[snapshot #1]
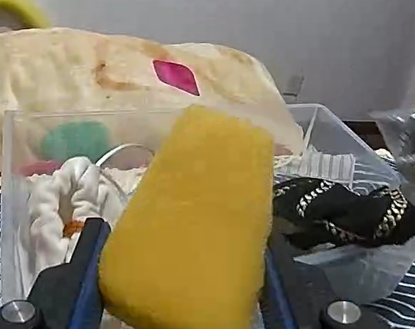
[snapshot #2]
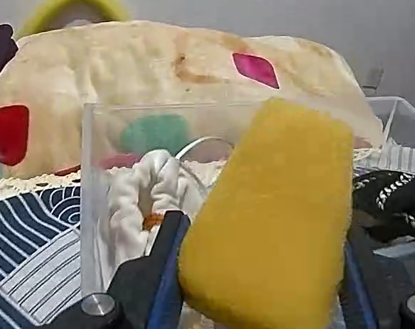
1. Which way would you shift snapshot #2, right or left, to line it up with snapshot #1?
left
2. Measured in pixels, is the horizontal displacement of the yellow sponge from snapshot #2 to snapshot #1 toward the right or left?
left
